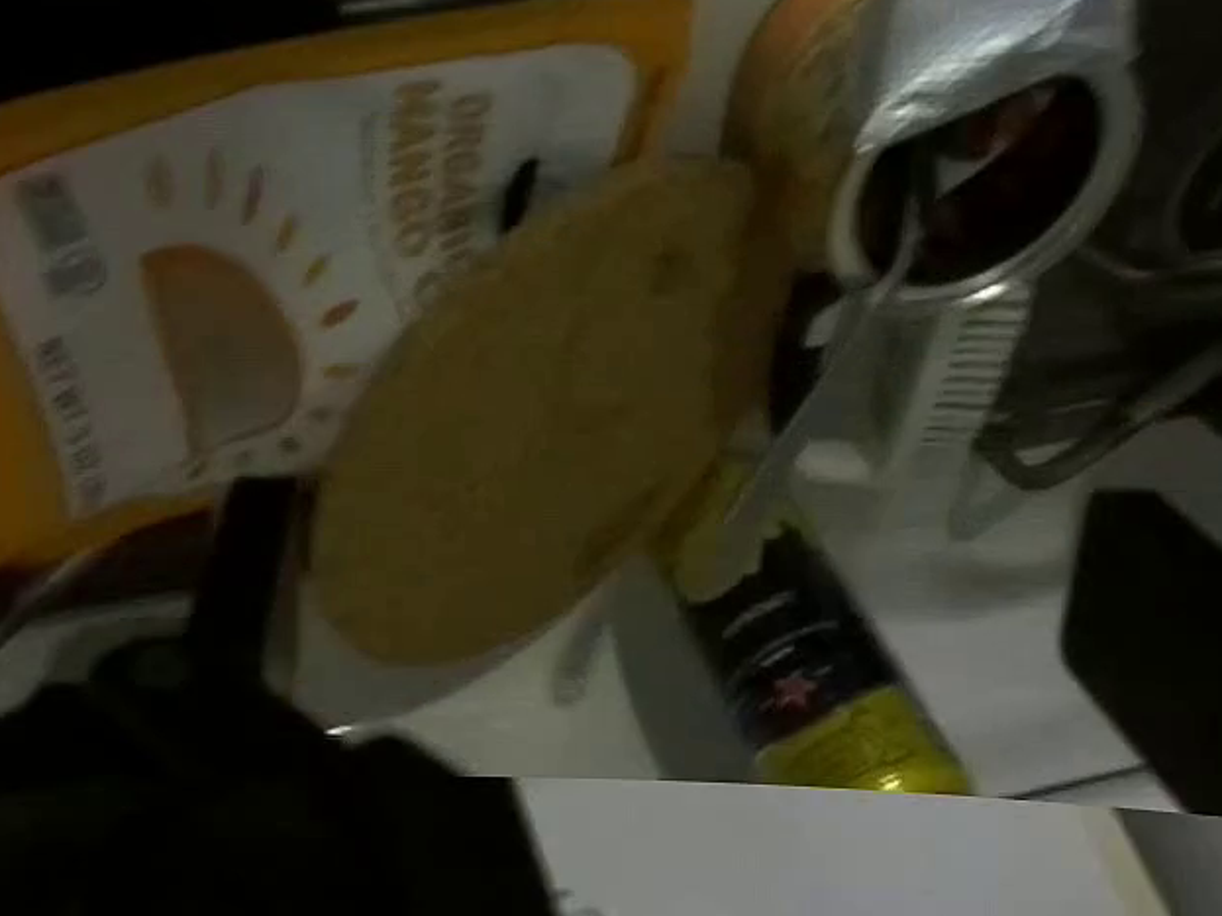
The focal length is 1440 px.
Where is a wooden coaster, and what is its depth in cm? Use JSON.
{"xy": [563, 389], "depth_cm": 40.1}
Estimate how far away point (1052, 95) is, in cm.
36.6
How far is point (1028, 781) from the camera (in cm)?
56.9
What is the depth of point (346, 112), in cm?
31.9
